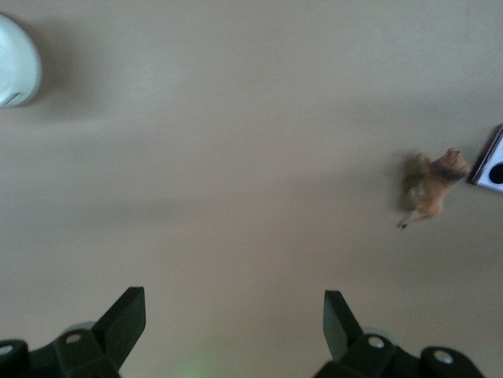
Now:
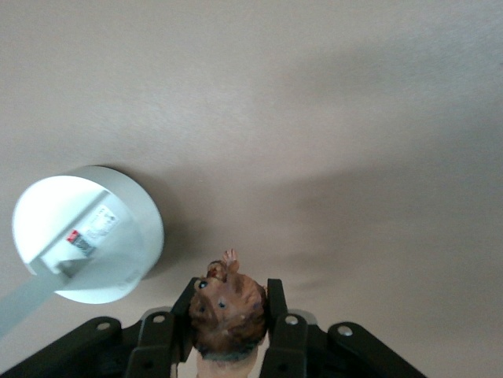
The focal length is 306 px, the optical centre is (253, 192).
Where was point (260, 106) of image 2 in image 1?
out of view
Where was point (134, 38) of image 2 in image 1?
out of view
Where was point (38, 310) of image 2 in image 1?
out of view
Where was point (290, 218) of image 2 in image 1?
[121, 66]
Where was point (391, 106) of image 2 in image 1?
out of view
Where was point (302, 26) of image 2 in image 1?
out of view
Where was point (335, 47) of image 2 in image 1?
out of view
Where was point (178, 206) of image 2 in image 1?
[45, 49]
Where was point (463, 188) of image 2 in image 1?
[228, 54]
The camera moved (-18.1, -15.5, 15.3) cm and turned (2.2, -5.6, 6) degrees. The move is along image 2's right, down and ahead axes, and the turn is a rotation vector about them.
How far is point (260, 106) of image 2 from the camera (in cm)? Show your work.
Match in image 1: out of view, so can't triangulate
Depth by eye ≈ 24.1 cm
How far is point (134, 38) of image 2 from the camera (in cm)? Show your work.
Match in image 1: out of view, so can't triangulate
Depth by eye ≈ 23.5 cm
